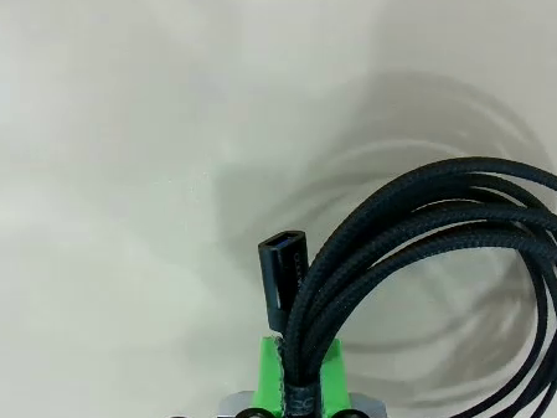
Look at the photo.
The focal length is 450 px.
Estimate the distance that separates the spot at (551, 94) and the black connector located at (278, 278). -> 10.9 cm
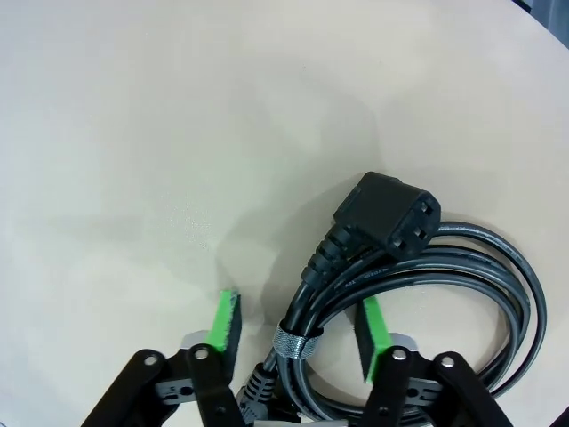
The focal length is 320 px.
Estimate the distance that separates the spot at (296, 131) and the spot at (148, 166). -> 6.4 cm
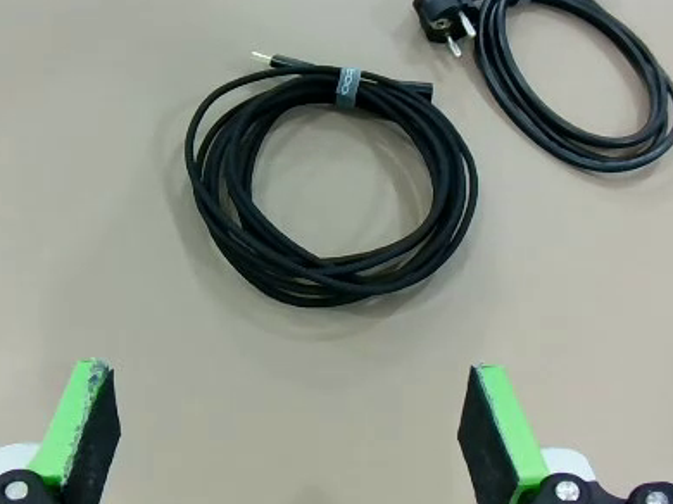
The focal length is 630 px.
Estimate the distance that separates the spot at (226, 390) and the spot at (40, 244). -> 11.8 cm
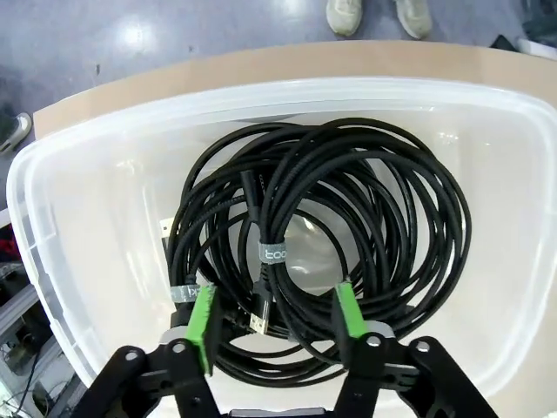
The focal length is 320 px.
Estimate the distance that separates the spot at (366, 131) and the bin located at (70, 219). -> 20.8 cm
